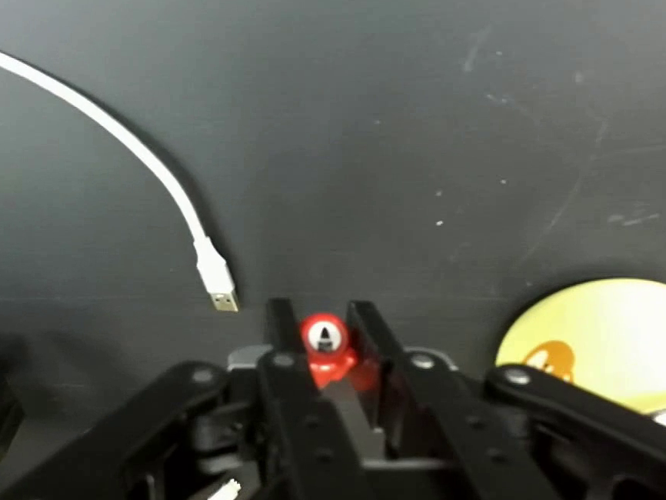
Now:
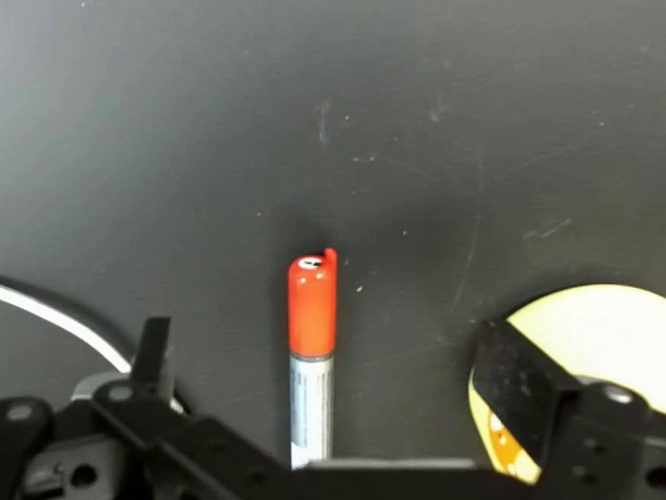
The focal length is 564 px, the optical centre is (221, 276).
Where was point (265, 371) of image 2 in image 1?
[322, 275]
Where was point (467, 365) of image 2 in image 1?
[507, 323]
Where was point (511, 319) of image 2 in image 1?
[568, 293]
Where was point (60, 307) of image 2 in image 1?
[155, 155]
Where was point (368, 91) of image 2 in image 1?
[529, 32]
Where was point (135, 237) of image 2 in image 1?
[253, 108]
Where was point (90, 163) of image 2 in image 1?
[238, 21]
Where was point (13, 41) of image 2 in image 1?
out of view
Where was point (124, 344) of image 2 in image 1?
[201, 209]
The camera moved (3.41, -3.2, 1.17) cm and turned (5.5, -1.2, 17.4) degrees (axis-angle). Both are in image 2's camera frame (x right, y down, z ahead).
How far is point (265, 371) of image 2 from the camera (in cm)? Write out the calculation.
Same point in image 1: (322, 275)
Lens distortion: small
With the camera's turn undone = (322, 275) rotated by (-5.5, 1.2, -17.4) degrees = (337, 296)
Disparity in y = 296 - 371 = -75 px
Pixels from centre = 296 - 276 = 20 px
Depth = (focal length · move down - pixels from centre · move ahead) / disparity = (564 · (-3.2) - 20 · 1.17) / (-75) = (-1804.8 - 23.4) / (-75) = -1828.2 / (-75) = 24.4 cm
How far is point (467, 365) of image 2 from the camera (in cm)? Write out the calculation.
Same point in image 1: (507, 323)
Lens distortion: small
With the camera's turn undone = (507, 323) rotated by (-5.5, 1.2, -17.4) degrees = (533, 287)
Disparity in y = 287 - 365 = -78 px
Pixels from centre = 287 - 276 = 11 px
Depth = (focal length · move down - pixels from centre · move ahead) / disparity = (564 · (-3.2) - 11 · 1.17) / (-78) = (-1804.8 - 12.87) / (-78) = -1817.67 / (-78) = 23.3 cm
